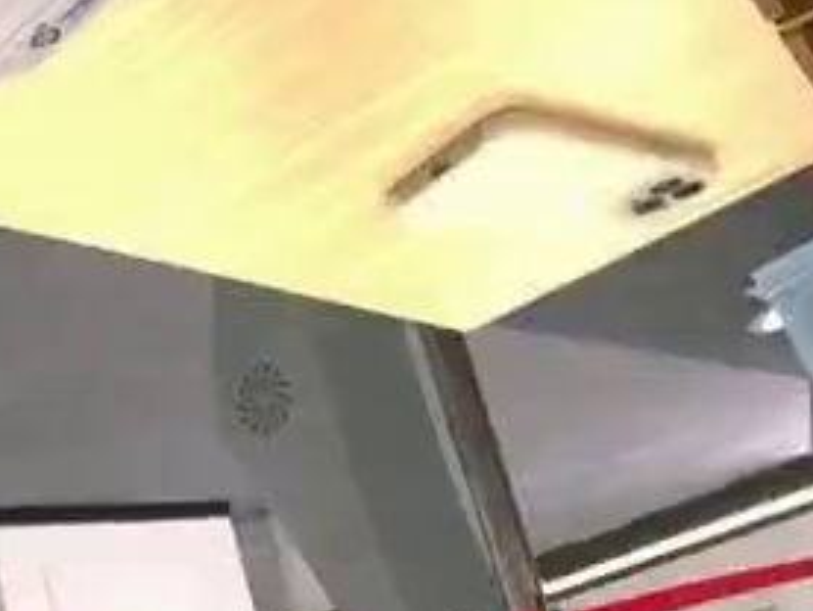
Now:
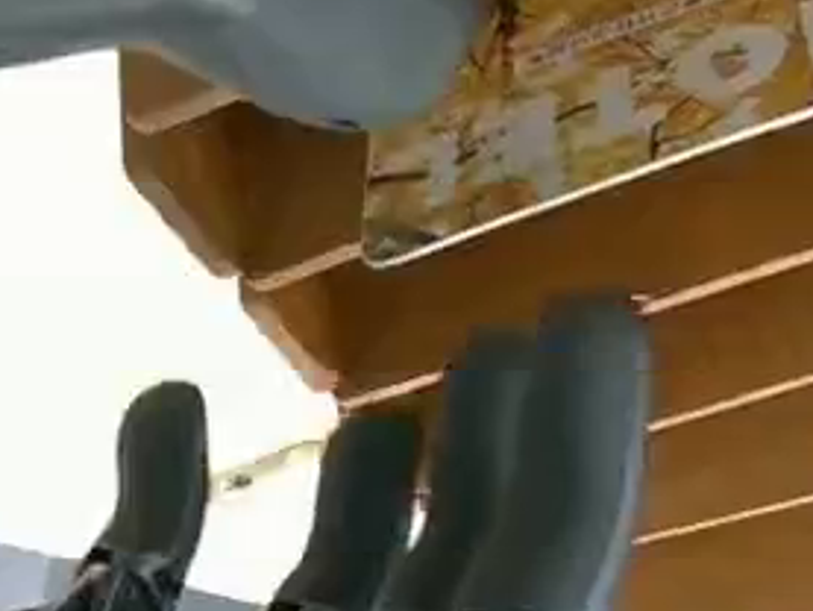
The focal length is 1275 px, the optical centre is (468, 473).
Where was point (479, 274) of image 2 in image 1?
out of view
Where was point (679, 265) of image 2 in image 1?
out of view
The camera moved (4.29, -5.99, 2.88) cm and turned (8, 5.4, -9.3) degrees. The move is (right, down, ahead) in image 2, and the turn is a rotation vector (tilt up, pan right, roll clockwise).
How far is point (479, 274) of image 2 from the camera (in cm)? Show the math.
Same point in image 1: out of view, so can't triangulate
Estimated depth: about 18.5 cm
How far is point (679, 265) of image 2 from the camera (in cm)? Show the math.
Same point in image 1: out of view, so can't triangulate
Estimated depth: about 17.3 cm
